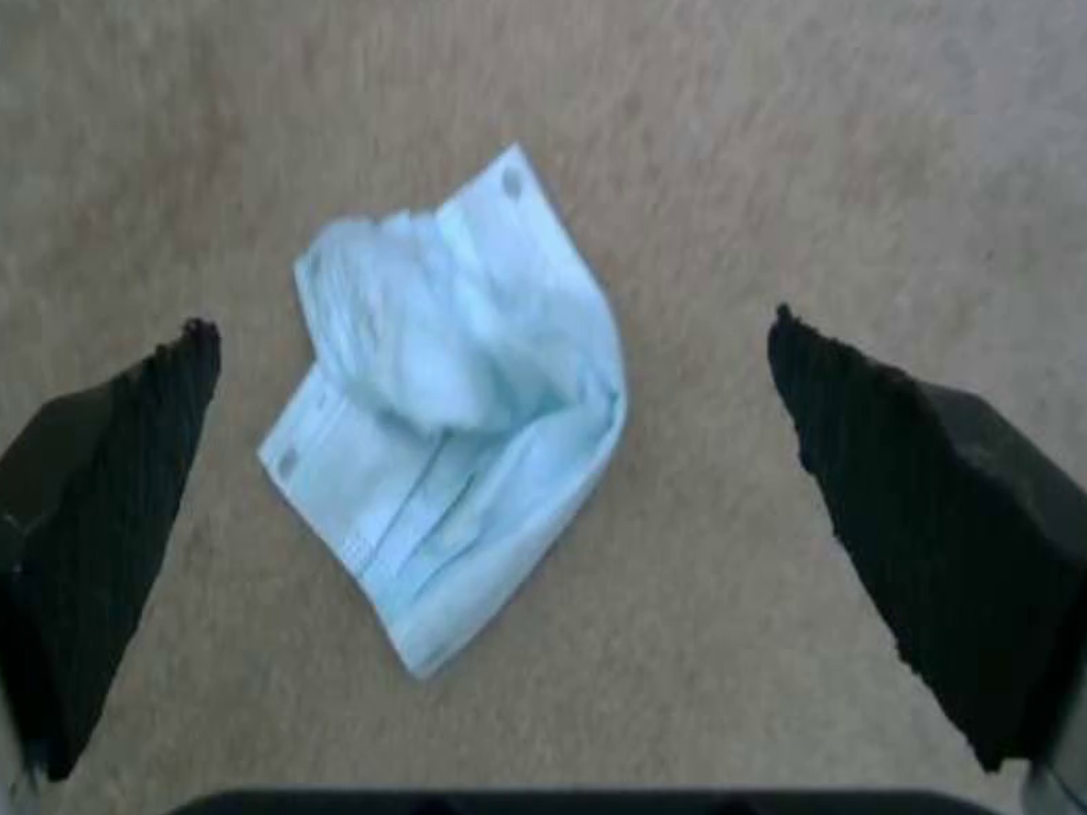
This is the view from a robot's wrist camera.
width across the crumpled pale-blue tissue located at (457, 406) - 0.105 meters
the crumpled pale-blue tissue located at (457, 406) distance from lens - 0.193 meters
